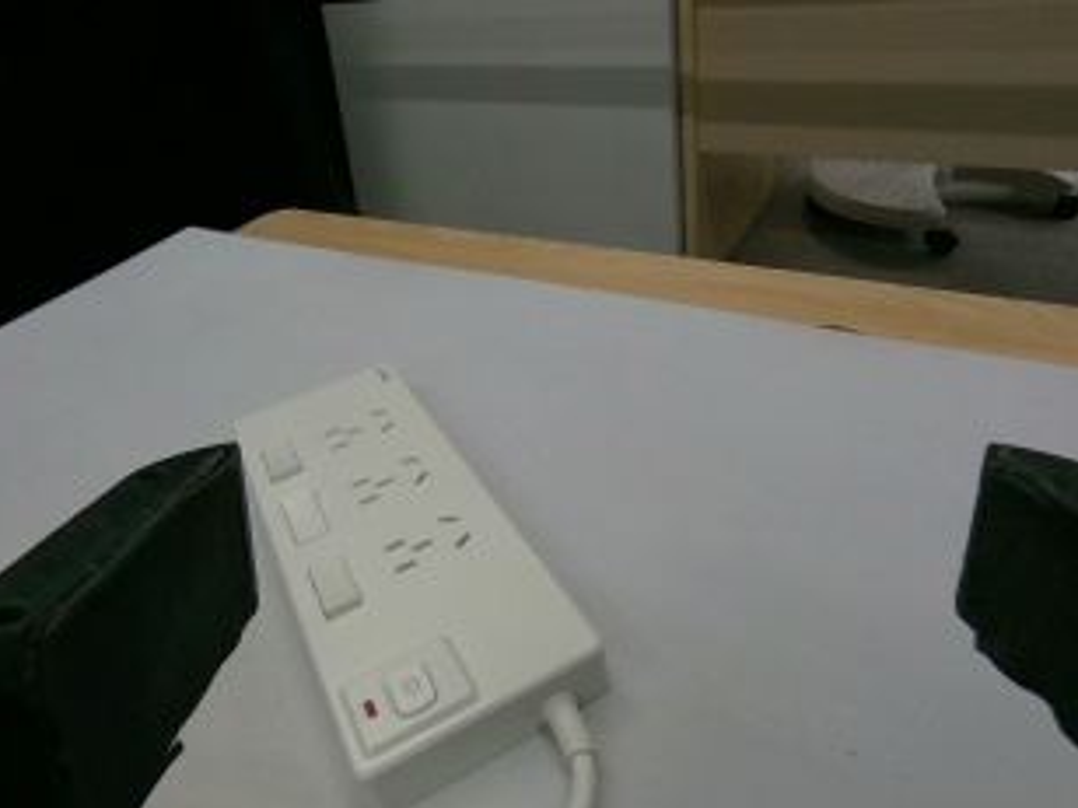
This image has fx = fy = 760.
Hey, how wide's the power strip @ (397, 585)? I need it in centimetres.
8.3 centimeters.

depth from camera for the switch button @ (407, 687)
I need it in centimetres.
23.8 centimeters.

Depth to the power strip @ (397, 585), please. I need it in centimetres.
27.4 centimeters.

